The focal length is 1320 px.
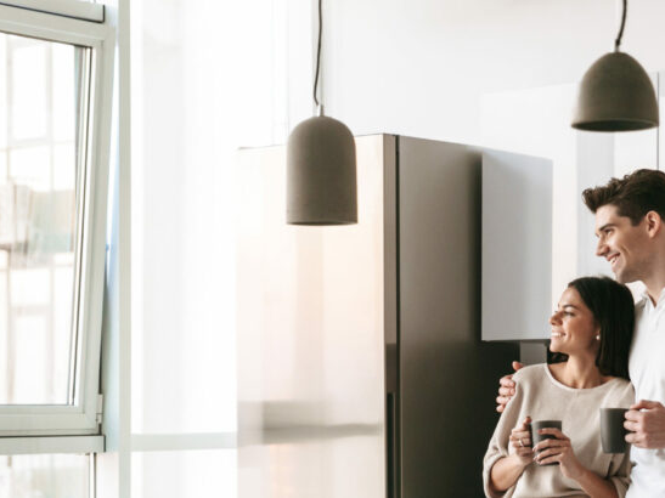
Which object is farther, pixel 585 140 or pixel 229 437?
pixel 229 437

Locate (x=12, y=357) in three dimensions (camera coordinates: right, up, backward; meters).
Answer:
(-0.98, -0.33, -4.06)

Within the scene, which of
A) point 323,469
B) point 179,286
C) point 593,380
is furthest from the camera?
point 179,286

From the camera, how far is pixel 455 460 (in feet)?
12.2

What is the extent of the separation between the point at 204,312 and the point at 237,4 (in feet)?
3.56

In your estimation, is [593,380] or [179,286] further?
[179,286]

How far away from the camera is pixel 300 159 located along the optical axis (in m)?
2.41

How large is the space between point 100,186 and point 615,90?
2295 millimetres

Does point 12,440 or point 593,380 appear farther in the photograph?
point 12,440

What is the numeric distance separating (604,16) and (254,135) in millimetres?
1342

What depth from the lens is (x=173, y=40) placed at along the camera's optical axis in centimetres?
439

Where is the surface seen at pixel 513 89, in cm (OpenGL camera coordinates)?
(57, 50, -412)

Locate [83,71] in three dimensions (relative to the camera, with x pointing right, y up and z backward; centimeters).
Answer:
(-79, 56, -417)

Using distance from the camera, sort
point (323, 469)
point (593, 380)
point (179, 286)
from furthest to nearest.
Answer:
point (179, 286), point (323, 469), point (593, 380)

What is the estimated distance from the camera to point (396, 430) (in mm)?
3544

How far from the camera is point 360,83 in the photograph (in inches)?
179

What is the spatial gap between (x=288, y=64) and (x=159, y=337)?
1.11 m

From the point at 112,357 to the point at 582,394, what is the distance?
5.63ft

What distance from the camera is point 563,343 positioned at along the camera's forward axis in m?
3.09

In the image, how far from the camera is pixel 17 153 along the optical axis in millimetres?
4075

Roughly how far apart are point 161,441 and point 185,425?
0.34 feet

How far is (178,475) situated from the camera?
174 inches

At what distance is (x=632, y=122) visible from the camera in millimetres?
2289
